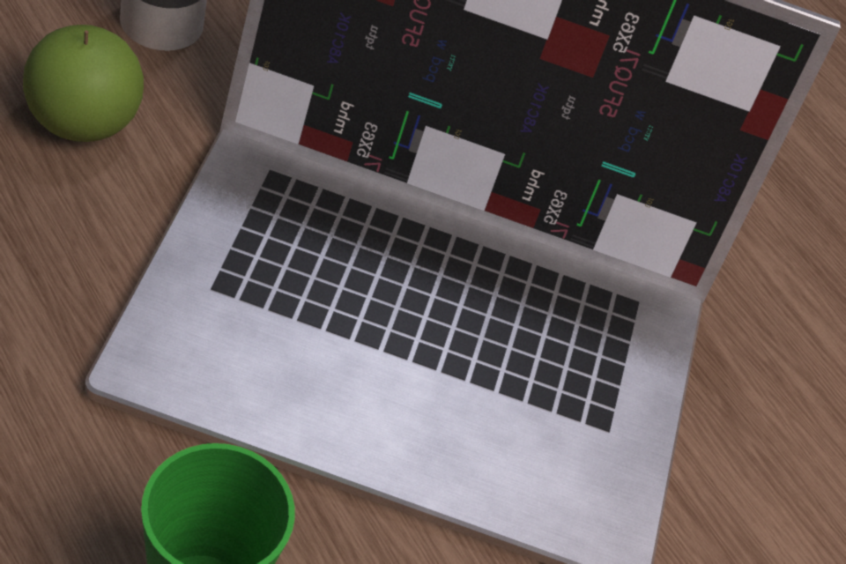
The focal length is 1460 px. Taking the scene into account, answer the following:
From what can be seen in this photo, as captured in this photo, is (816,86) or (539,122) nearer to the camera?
(539,122)

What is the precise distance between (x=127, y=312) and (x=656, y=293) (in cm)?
35.2

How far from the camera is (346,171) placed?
99.0 cm

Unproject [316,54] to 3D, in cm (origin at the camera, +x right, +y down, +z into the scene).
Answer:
(-6.9, -14.8, 94.6)

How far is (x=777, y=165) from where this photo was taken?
110.8cm

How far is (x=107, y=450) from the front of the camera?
83.3 centimetres

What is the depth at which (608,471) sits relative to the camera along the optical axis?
2.903 feet

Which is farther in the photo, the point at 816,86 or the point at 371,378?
the point at 816,86

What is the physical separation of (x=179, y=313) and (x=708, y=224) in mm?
347

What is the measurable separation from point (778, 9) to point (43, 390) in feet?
1.604

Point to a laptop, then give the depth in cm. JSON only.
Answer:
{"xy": [466, 252], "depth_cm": 96.8}

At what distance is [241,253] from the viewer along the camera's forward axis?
0.927m

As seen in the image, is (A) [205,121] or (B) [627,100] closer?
(B) [627,100]

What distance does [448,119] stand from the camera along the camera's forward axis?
3.124 ft

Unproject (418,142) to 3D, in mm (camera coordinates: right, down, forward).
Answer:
(-3, -93, 966)

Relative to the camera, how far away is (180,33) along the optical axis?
103.4 centimetres

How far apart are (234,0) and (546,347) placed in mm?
371

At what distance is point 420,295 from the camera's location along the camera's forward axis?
937 millimetres
